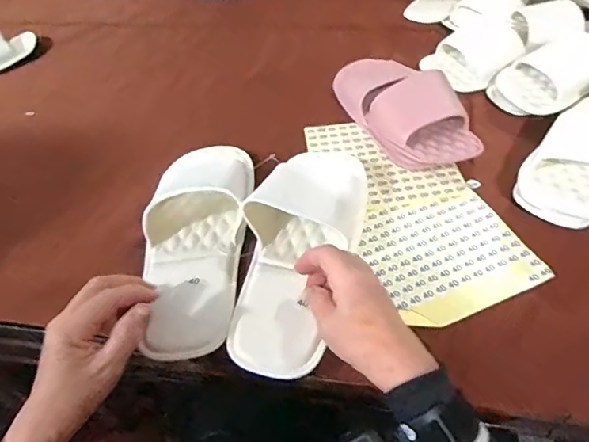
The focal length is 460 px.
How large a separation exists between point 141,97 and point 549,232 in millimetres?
568

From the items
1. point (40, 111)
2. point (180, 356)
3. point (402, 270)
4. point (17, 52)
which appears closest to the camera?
point (180, 356)

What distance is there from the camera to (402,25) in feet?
2.612

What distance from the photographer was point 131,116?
2.178 ft

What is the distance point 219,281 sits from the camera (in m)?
0.455

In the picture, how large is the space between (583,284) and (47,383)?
458 millimetres

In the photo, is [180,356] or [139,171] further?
[139,171]

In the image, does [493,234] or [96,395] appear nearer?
[96,395]

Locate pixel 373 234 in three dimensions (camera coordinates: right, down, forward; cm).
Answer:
(8.4, 1.5, 48.8)

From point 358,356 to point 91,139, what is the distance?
1.653 ft

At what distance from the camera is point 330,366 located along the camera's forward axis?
0.453 metres

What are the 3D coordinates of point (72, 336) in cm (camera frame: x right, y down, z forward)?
(-16.7, 8.7, 35.9)

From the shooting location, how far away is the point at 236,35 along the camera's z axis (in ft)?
2.624

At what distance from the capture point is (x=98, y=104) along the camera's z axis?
701mm

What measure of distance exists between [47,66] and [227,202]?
50.4 cm

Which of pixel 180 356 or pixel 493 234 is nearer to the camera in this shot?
pixel 180 356

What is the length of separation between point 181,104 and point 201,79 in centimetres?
7.3

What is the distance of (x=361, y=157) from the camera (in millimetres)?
572

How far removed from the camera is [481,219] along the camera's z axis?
48.6 cm

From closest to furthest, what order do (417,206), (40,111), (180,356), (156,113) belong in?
(180,356) < (417,206) < (156,113) < (40,111)

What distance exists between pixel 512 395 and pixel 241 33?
0.687 meters

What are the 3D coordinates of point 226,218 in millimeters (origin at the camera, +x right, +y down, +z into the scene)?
(-74, -3, 512)

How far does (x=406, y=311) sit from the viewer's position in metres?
0.418
